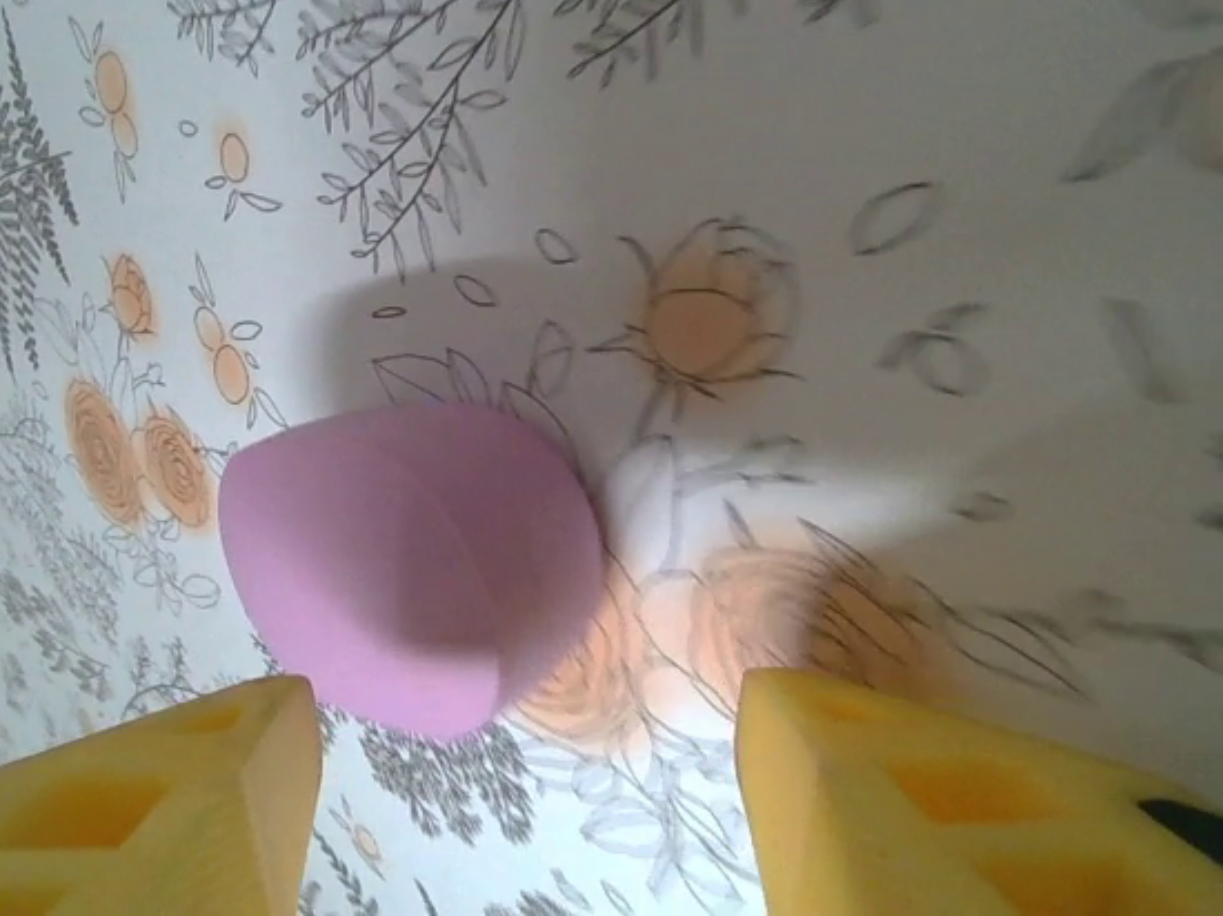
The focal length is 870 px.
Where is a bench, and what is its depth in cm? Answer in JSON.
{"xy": [915, 116], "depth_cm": 7.4}
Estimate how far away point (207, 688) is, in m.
0.219
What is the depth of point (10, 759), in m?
0.423
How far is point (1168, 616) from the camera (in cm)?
7.1
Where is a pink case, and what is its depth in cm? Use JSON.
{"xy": [410, 572], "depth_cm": 9.6}
